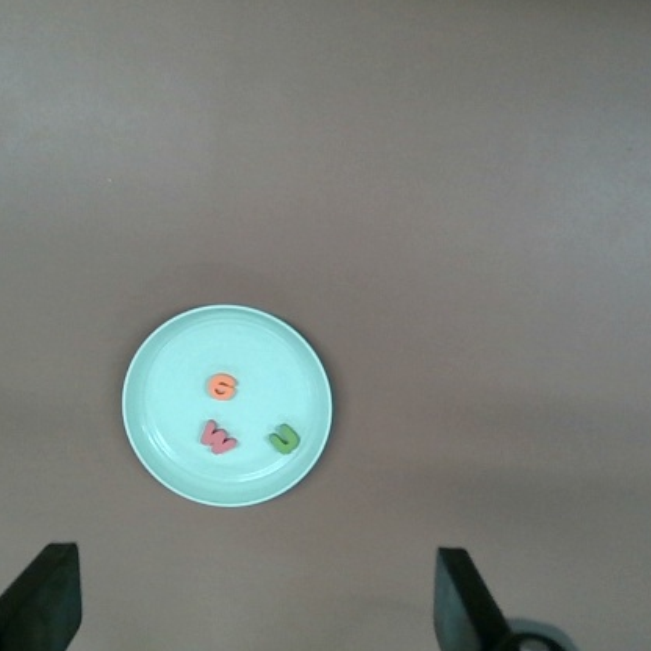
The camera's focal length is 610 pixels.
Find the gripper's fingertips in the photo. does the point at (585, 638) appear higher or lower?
Lower.

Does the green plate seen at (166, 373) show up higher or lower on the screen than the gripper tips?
Higher.

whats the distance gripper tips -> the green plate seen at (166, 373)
Approximately 17.3 in.

